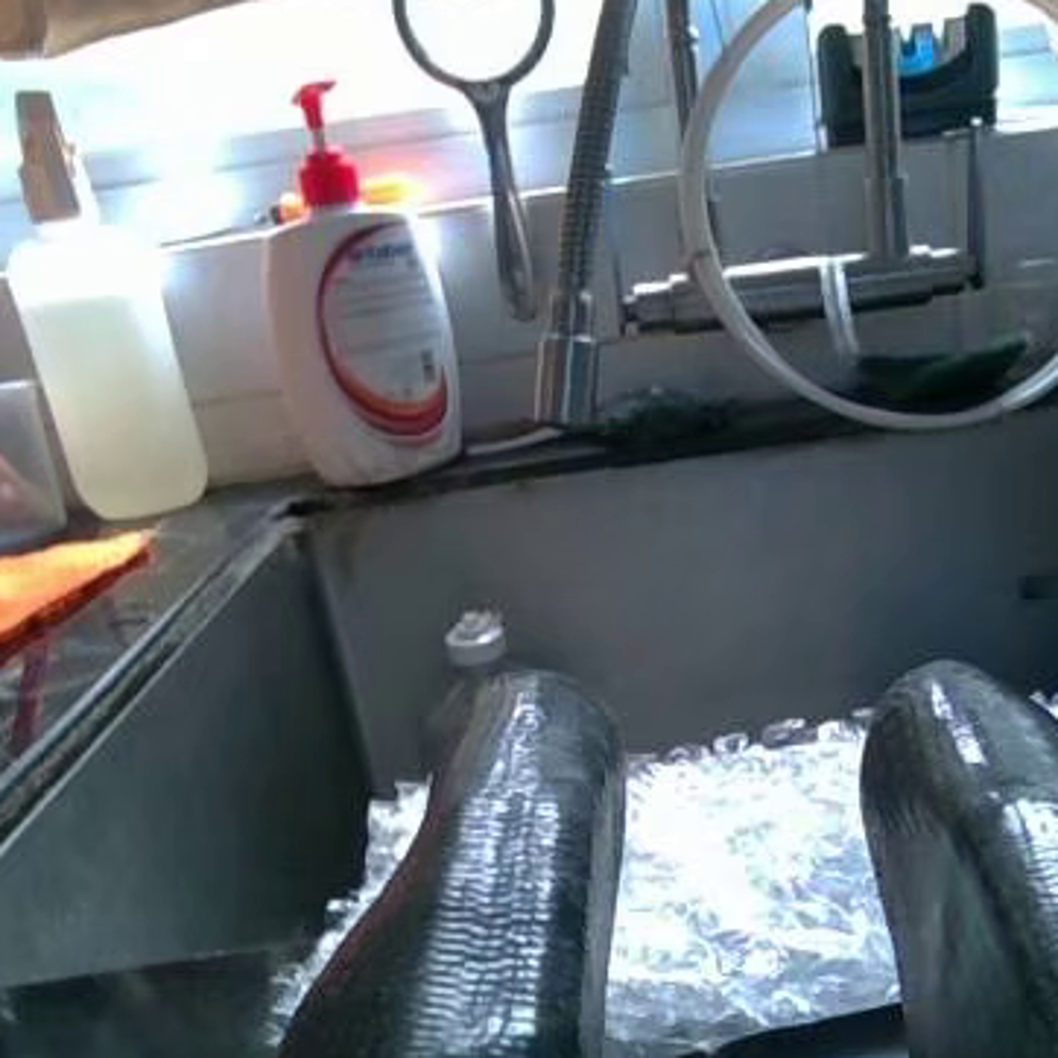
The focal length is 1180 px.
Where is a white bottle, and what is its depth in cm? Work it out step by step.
Location: (355, 290)
Edge pixels: (318, 86), (387, 480)
Size in the image = sqrt((387 - 318)**2 + (480 - 86)**2) = 400 px
Physical size ~ 18.8 cm
Depth = focal length * physical size / size in the image = 1180 * 18.8 / 400 = 55.5 cm
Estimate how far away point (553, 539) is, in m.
0.607
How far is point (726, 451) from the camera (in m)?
0.598
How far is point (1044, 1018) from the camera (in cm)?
6.2
